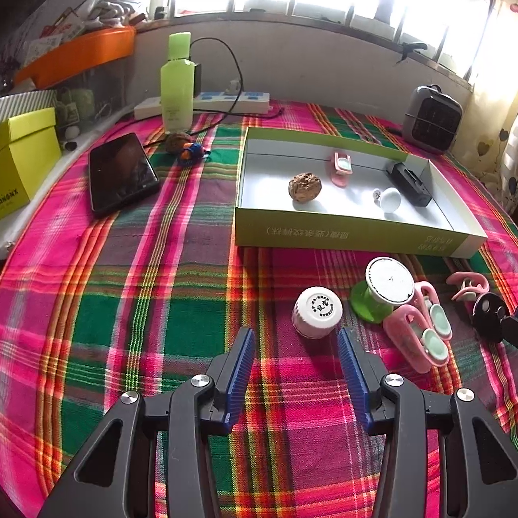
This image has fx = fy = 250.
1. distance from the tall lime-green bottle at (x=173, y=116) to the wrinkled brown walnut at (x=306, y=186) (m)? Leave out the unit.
0.236
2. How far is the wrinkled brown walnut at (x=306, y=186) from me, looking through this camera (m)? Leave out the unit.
0.198
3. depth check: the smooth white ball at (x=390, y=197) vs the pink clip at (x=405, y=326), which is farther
smooth white ball
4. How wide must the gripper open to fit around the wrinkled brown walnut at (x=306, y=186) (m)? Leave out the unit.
0.029
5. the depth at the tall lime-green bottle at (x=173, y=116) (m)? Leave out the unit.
0.258
